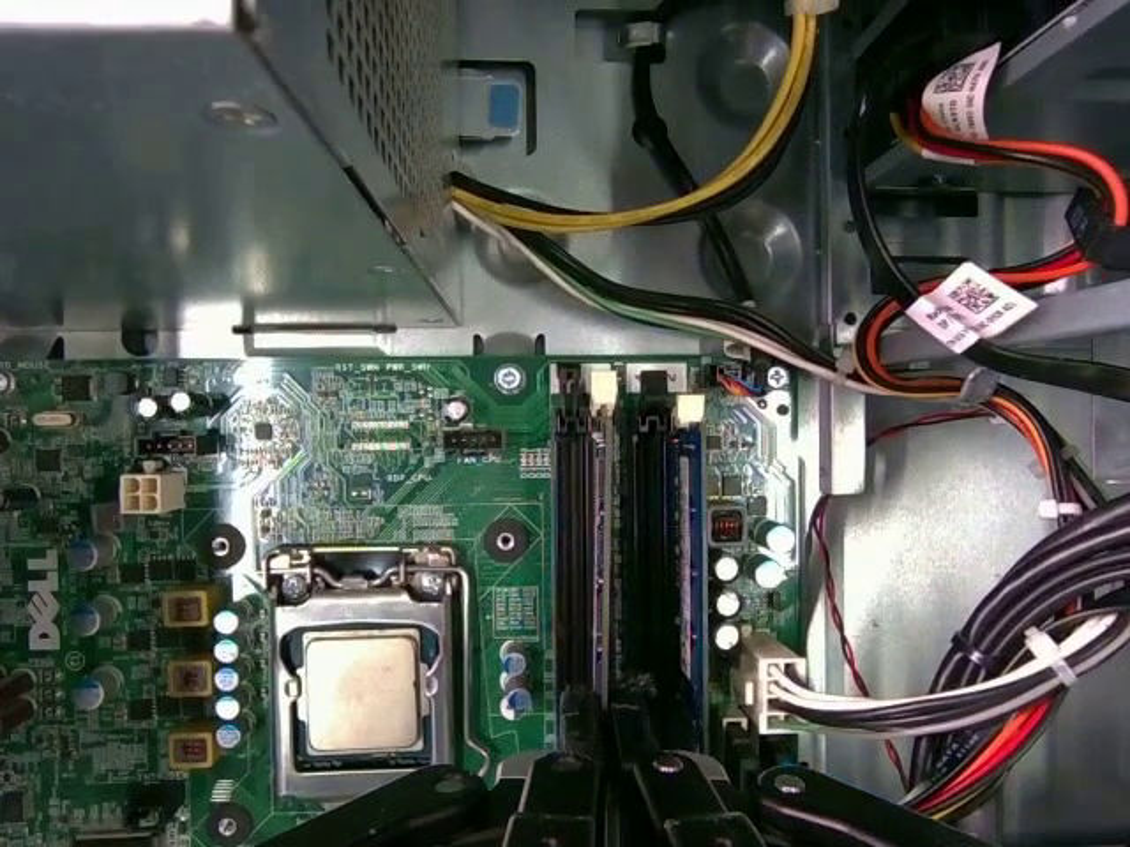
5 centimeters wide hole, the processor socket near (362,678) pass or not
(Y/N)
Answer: Y.
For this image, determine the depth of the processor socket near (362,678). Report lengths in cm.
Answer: Looks like 18.2 centimeters.
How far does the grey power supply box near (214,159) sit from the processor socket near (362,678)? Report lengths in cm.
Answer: 14.7 centimeters or so.
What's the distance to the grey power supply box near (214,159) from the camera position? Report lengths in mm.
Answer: Estimated at 68 millimeters.
